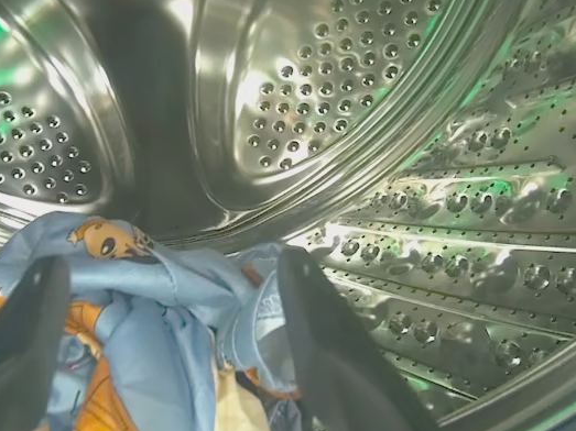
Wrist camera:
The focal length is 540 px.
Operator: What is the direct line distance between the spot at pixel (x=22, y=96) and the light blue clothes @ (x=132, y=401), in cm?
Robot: 29.5
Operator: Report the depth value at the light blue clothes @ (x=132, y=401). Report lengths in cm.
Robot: 13.9
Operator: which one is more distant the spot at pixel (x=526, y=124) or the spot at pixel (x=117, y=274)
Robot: spot at pixel (x=526, y=124)
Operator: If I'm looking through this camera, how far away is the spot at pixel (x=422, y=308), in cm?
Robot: 32.8
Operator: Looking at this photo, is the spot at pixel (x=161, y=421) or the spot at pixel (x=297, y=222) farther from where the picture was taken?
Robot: spot at pixel (x=297, y=222)
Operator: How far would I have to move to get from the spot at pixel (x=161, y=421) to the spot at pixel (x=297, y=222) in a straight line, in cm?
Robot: 28.0
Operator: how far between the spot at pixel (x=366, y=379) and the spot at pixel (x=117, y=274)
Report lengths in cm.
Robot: 8.9
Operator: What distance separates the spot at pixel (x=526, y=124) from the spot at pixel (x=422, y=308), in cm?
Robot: 11.8
